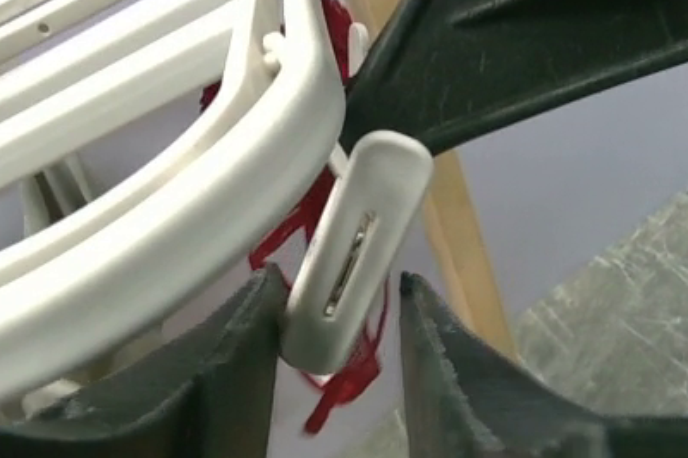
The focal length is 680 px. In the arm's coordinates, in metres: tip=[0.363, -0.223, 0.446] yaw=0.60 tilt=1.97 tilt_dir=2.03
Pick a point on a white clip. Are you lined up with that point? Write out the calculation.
White clip: at (382, 179)
Going straight down, the gripper lands: below the picture
Error right in the picture ≈ 0.017 m
Error up in the picture ≈ -0.007 m (measured parallel to the ground, though from here the point appears above the landing spot)
Picture right, in the arm's axes = (cos(yaw), sin(yaw)) = (cos(0.60), sin(0.60)) = (0.825, 0.565)
Picture up, in the arm's axes = (-sin(yaw), cos(yaw)) = (-0.565, 0.825)
Move = error right × picture right + error up × picture up = 0.017 × (0.825, 0.565) + (-0.007) × (-0.565, 0.825) = (0.018, 0.004) m
Goal = tip + move = (0.363, -0.223) + (0.018, 0.004) = (0.381, -0.219) m
Length of the move = √(0.018² + 0.004²) = 0.018 m
Lined up (within 0.02 m)? 0.018 < 0.02, so yes
